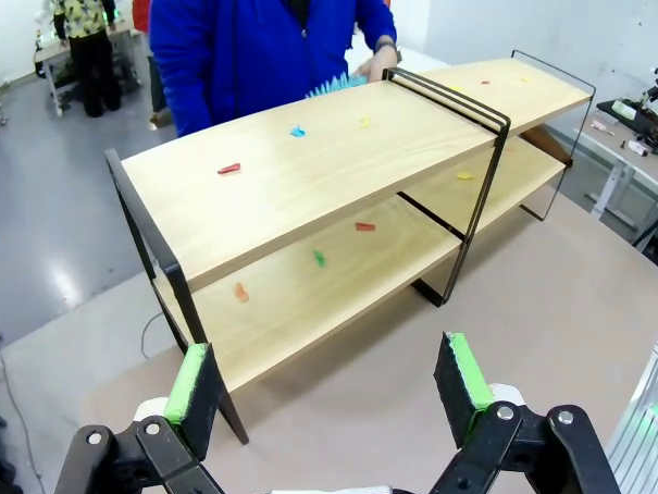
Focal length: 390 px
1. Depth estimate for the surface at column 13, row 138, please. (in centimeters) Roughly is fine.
~285 centimeters
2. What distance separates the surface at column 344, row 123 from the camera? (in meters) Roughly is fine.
~0.43 meters
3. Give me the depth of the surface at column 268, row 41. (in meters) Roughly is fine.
~0.71 meters
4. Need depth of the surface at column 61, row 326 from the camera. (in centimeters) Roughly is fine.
~153 centimeters
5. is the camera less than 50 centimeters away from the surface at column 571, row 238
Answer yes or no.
no
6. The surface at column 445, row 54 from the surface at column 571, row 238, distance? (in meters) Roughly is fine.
~2.86 meters
